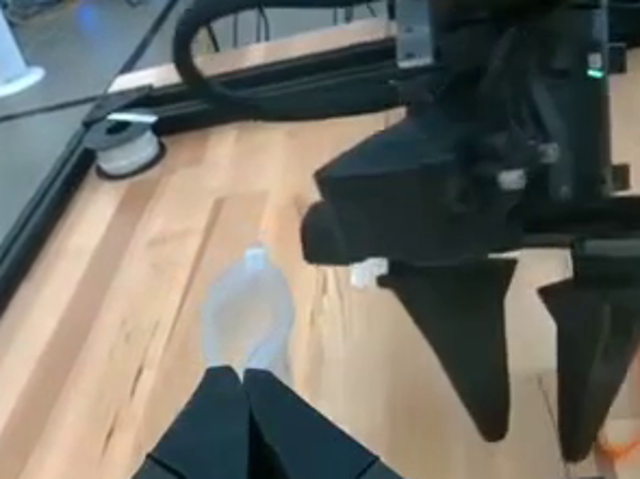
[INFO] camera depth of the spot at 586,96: 24.8 centimeters
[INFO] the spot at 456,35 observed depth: 24.8 centimeters
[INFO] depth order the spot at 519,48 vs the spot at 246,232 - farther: the spot at 246,232
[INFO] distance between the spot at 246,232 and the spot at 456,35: 27.3 centimeters
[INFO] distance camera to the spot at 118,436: 36.0 centimeters
